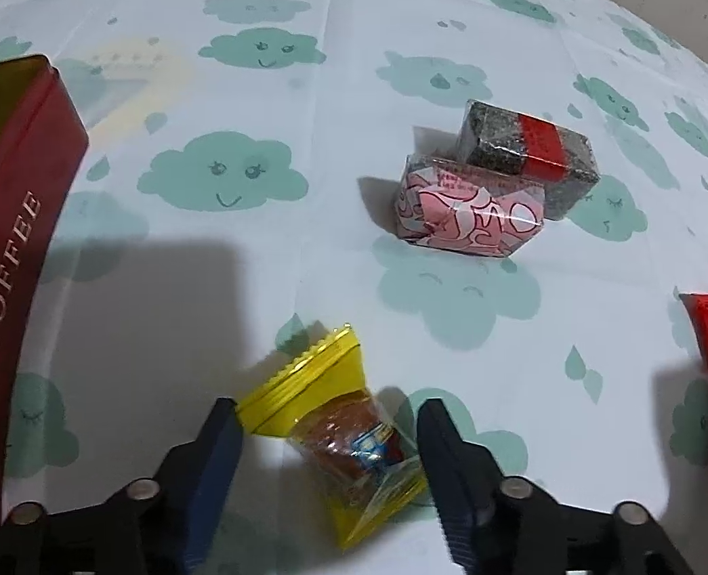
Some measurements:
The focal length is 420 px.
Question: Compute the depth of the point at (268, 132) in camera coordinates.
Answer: Roughly 17.3 centimeters

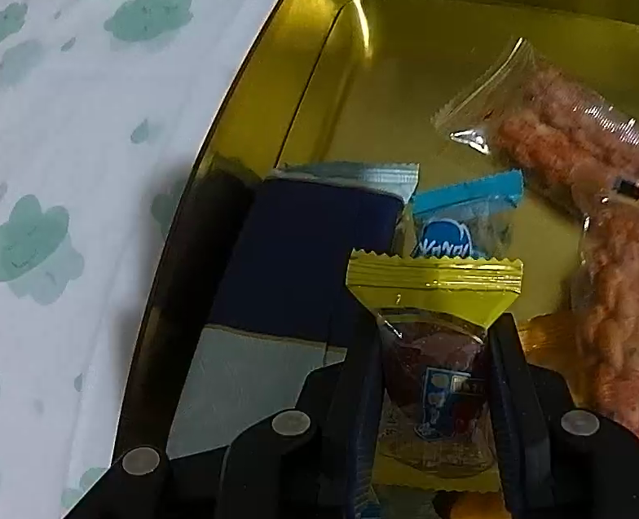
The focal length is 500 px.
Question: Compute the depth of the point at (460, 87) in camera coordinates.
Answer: Roughly 19.1 centimeters

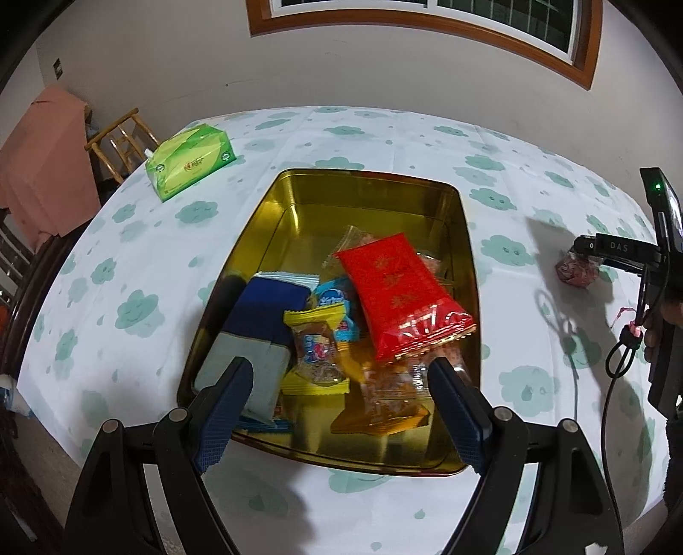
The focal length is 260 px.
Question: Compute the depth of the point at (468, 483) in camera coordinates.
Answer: Roughly 13.3 centimeters

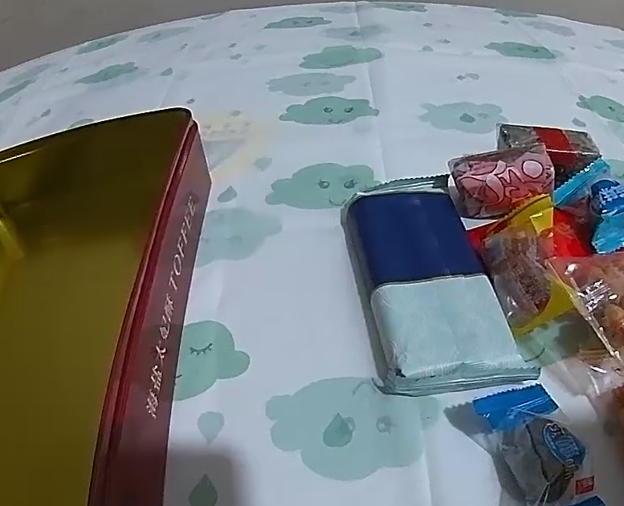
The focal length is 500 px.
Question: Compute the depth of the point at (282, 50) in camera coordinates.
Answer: Roughly 44.7 centimeters

